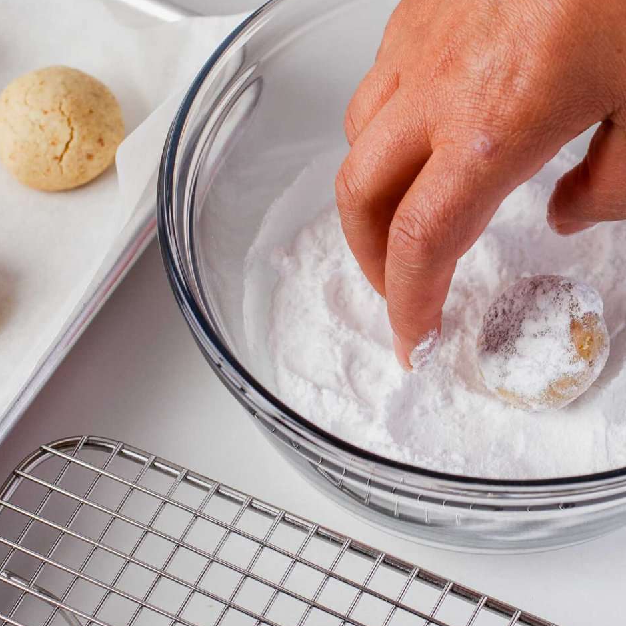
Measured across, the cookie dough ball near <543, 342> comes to 35 millimetres.
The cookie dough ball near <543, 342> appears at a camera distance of 412 millimetres.
